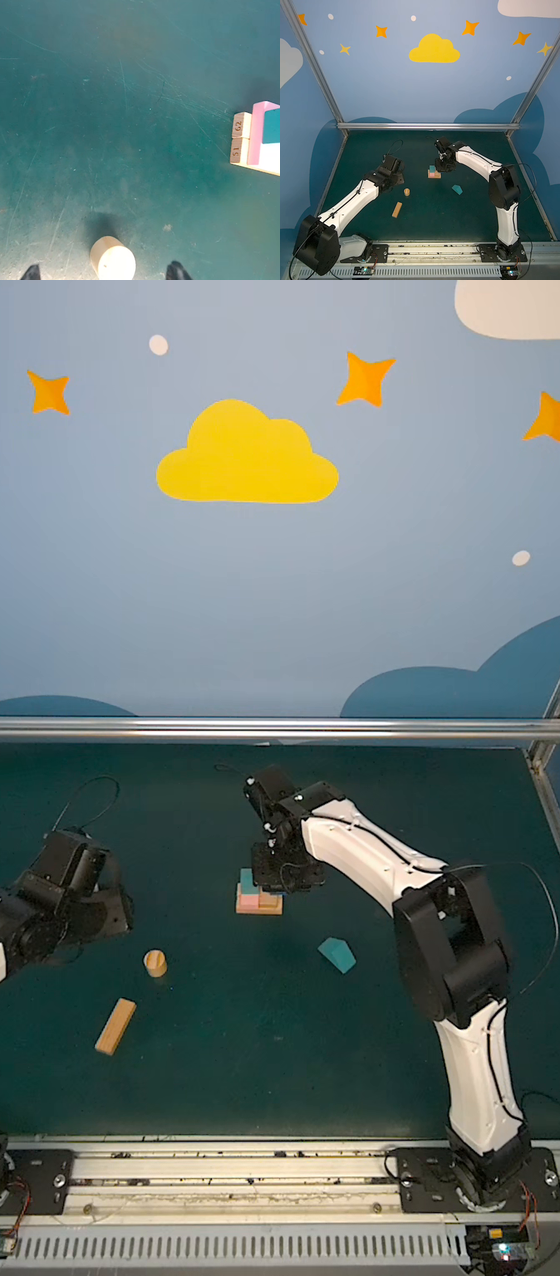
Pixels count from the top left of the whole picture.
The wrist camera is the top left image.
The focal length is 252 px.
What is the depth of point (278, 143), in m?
0.226
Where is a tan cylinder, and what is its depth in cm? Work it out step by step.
Location: (112, 262)
Endpoints: (95, 271), (132, 252)
Span in the image = √((132 − 95)² + (271 − 252)²) = 42 px
Physical span ≈ 3.1 cm
Depth = focal length × physical span / span in the image = 252 × 3.1 / 42 = 18.6 cm
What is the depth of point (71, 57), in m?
0.228
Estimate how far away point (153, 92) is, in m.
0.246
